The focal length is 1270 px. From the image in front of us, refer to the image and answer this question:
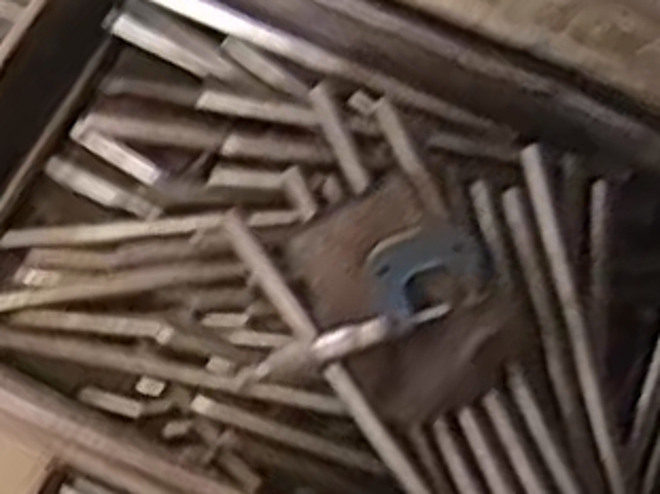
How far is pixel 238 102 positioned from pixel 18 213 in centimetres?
14.9

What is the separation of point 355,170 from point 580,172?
12.7 cm

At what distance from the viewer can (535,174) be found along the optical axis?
71.0cm

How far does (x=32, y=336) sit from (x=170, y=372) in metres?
0.082

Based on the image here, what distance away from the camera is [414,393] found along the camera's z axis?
67.8cm

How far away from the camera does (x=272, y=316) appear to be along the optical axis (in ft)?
2.332

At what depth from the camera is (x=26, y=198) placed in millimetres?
754

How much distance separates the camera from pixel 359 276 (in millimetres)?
683

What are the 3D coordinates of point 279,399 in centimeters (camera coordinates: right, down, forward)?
(-2.8, 8.3, 69.5)

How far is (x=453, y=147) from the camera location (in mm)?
757

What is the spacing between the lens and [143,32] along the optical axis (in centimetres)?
78.8

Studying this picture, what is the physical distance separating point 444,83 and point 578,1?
10.4 cm

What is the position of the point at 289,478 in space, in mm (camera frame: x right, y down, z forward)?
(-23, 127, 702)

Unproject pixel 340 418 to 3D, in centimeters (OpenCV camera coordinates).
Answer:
(0.5, 9.5, 70.6)

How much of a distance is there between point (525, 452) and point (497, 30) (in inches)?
9.63

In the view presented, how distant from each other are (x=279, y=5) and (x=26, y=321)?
0.800ft

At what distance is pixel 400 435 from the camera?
0.680m

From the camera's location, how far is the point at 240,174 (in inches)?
29.10
